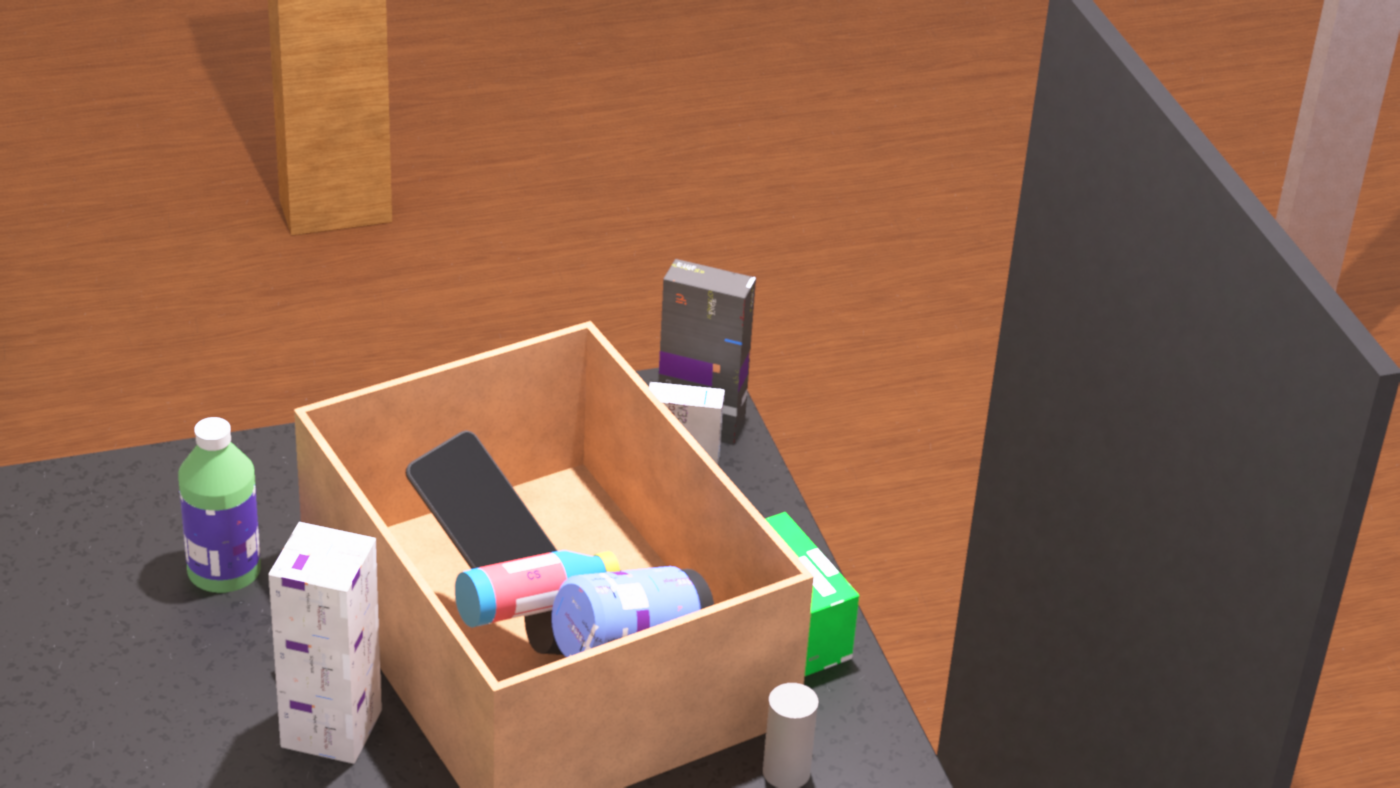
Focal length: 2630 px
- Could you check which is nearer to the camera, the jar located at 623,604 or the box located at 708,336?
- the jar
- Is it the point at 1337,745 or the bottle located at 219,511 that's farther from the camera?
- the point at 1337,745
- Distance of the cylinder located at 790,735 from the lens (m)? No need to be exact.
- about 2.2 m
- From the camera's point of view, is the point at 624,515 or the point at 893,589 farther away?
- the point at 893,589
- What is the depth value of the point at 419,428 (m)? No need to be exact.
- about 2.4 m
